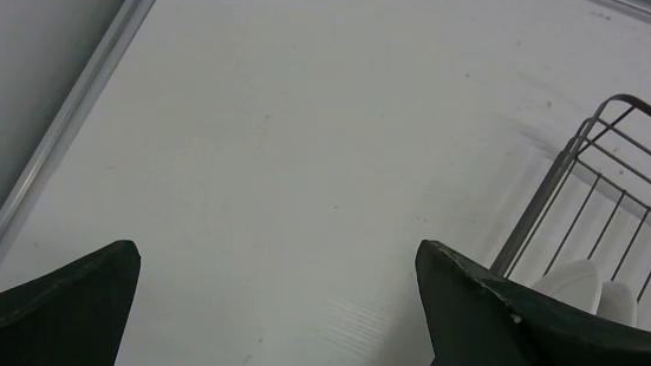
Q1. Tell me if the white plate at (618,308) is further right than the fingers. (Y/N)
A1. Y

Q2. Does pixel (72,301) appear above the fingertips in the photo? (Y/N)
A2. N

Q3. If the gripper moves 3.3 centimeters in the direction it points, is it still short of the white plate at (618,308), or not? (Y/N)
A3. Y

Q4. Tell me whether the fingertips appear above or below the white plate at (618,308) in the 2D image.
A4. above

